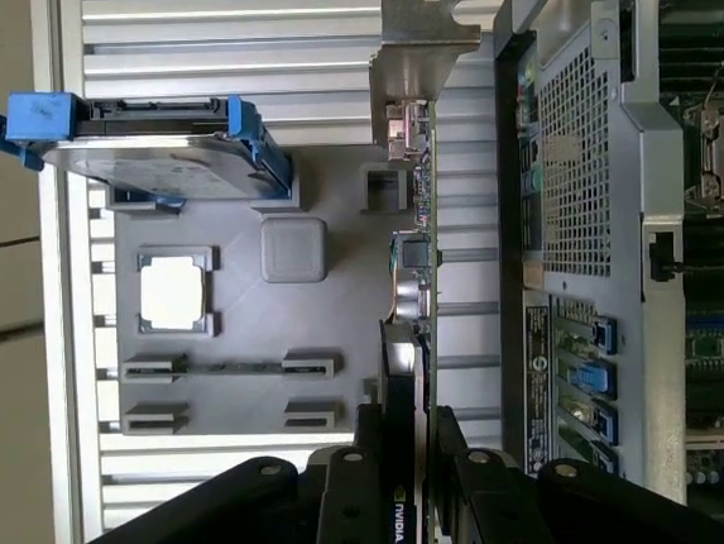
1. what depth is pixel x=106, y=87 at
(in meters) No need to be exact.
Roughly 0.36 meters
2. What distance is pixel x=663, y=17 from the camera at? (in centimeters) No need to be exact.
Roughly 33 centimeters
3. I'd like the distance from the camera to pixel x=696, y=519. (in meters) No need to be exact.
Roughly 0.09 meters
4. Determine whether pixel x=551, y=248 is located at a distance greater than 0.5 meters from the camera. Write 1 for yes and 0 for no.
0
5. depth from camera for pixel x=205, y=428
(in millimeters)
Roughly 363 millimeters
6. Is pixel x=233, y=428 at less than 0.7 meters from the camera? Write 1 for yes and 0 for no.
1
